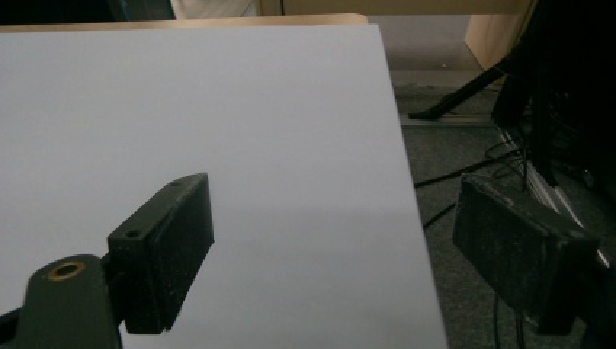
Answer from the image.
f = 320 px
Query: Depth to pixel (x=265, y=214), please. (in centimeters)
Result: 16.7 centimeters
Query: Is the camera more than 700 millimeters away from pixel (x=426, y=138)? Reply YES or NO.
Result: YES
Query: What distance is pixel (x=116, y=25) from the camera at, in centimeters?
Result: 47.9 centimeters
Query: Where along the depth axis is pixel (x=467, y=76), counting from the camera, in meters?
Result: 1.612 meters
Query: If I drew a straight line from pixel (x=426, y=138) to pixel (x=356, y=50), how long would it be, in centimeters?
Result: 108.5 centimeters
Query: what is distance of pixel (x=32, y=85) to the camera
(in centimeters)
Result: 30.4 centimeters
